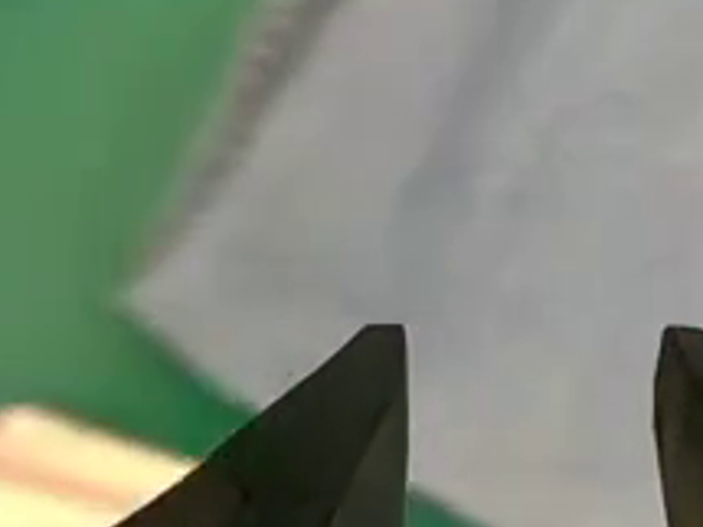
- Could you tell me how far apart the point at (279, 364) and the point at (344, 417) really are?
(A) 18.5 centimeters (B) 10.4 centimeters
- A
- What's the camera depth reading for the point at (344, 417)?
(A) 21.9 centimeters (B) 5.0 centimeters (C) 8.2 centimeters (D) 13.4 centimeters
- C
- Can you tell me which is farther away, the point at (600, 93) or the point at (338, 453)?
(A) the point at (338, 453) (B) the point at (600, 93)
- B
